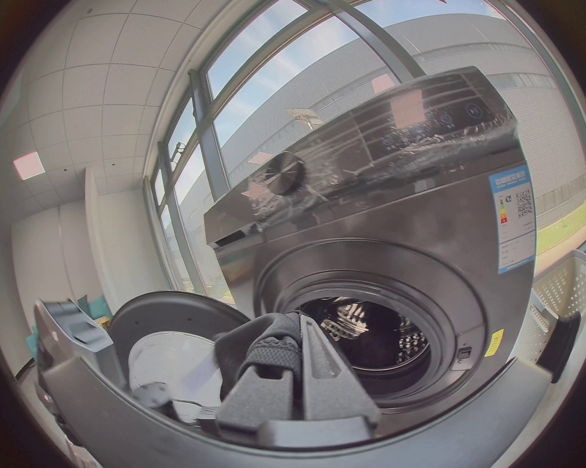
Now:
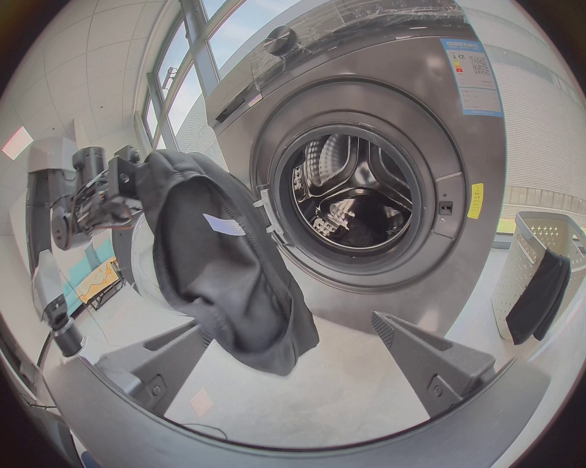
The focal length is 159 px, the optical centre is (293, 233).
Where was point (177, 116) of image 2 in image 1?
[182, 187]
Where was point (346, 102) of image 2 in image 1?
[365, 265]
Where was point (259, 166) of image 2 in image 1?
[263, 301]
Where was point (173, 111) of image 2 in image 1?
[179, 183]
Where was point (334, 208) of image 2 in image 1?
[342, 311]
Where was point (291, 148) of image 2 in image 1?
[300, 300]
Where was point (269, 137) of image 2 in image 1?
[273, 279]
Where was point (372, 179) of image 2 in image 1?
hidden
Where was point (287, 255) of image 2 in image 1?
hidden
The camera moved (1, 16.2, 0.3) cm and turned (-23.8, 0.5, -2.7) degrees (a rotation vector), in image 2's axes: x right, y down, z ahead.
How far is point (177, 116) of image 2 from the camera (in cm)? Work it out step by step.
In image 1: (182, 187)
Lens distortion: too large to triangulate
Estimated depth ≈ 151.0 cm
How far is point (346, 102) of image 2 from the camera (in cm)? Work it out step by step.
In image 1: (365, 265)
Lens distortion: too large to triangulate
Estimated depth ≈ 19.0 cm
